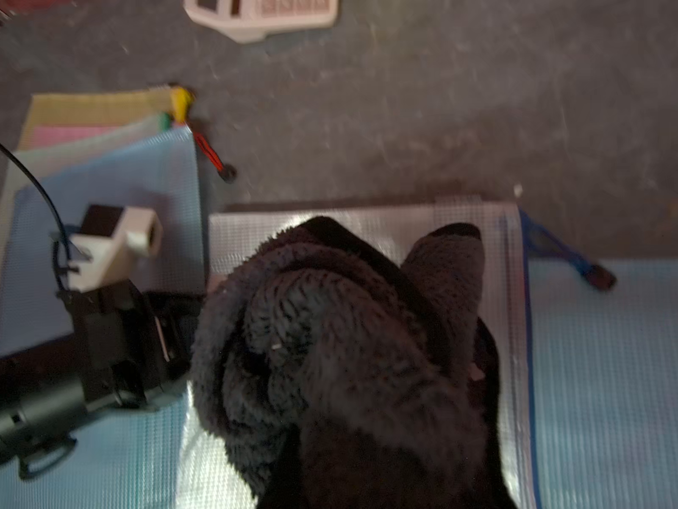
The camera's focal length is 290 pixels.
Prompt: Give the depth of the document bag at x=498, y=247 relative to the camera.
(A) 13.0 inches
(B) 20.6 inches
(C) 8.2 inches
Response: C

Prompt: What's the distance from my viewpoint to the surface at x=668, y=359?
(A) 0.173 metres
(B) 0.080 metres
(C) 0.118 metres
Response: A

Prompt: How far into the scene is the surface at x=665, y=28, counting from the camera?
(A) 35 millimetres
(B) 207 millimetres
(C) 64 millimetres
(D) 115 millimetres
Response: B

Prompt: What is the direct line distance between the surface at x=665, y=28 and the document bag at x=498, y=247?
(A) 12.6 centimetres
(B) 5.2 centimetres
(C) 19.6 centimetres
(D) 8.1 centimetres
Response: C

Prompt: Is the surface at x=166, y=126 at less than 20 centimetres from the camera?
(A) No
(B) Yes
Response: A

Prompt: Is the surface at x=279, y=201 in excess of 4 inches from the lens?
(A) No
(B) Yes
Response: B

